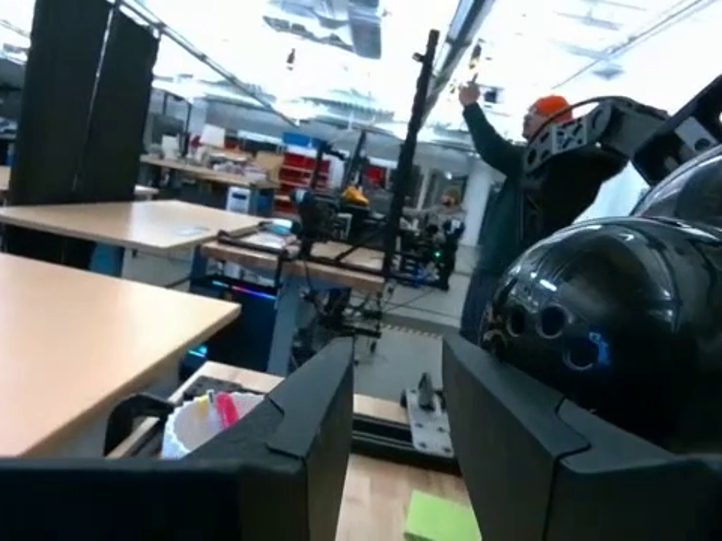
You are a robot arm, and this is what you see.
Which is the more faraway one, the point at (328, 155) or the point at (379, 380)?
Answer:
The point at (328, 155)
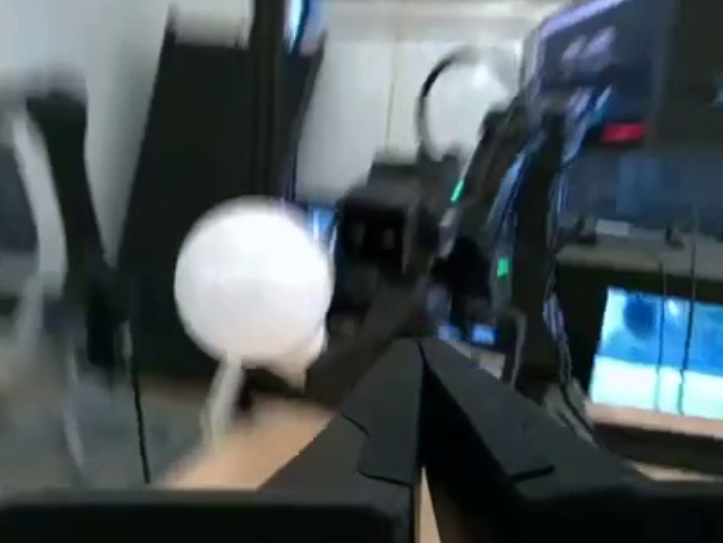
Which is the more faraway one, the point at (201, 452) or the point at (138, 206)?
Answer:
The point at (138, 206)
